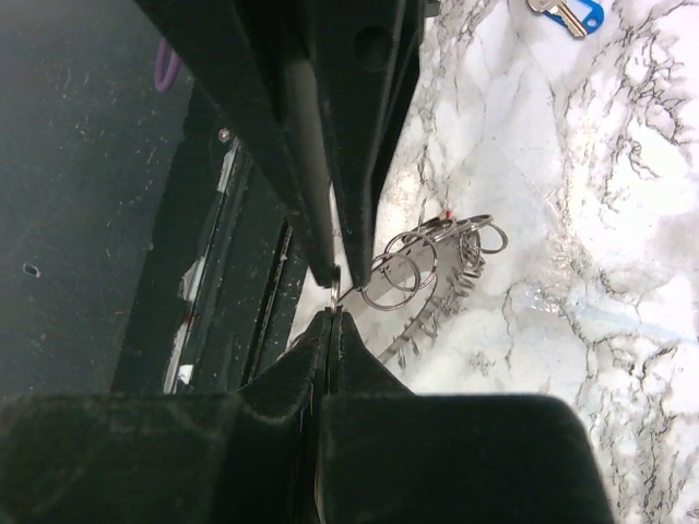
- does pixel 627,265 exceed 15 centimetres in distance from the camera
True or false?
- True.
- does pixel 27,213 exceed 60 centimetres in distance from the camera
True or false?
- False.
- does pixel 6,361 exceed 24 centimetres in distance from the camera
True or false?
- True.
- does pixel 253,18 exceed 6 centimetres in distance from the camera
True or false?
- True.
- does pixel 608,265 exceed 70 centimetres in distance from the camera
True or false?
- False.
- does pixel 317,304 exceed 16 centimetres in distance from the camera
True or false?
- True.
